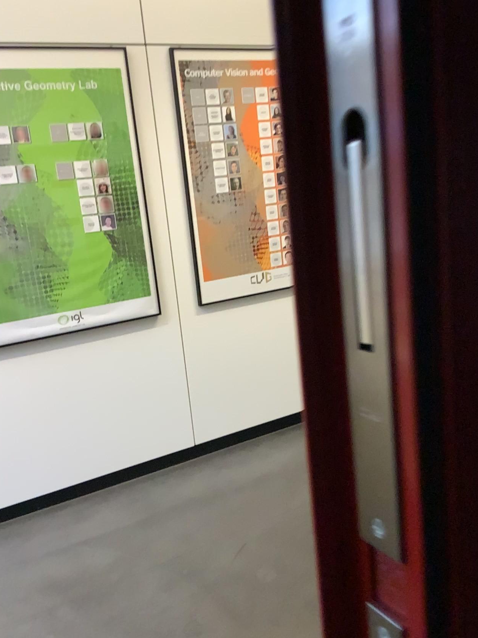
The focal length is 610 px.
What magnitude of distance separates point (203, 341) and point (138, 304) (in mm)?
452

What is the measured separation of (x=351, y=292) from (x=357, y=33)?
0.11m

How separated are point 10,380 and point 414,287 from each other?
2762 mm

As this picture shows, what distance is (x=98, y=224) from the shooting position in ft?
9.41

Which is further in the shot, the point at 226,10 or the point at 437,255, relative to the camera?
the point at 226,10

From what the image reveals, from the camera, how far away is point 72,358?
2.93 meters

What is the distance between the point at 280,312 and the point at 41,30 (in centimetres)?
189

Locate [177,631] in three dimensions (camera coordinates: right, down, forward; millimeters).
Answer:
(-203, 1041, 2032)

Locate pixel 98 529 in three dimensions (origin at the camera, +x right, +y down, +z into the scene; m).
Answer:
(-0.63, 0.94, 2.71)

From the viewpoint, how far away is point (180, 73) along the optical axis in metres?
2.98

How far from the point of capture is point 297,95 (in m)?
0.25

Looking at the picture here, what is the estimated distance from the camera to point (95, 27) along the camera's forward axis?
9.03 feet

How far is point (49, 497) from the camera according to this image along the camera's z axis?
2981 millimetres

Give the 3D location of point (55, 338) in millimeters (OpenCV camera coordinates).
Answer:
(-871, 92, 2856)

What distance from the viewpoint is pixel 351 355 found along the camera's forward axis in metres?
0.29

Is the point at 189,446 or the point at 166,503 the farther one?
the point at 189,446

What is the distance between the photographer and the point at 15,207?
266cm

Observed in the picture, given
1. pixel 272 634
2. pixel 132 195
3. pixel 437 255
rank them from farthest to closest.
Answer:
pixel 132 195
pixel 272 634
pixel 437 255

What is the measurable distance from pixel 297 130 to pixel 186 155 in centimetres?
289

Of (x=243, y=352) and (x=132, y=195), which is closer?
(x=132, y=195)

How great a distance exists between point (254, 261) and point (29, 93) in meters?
1.42

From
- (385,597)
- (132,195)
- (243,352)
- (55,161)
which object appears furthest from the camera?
(243,352)

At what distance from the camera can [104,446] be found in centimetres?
309
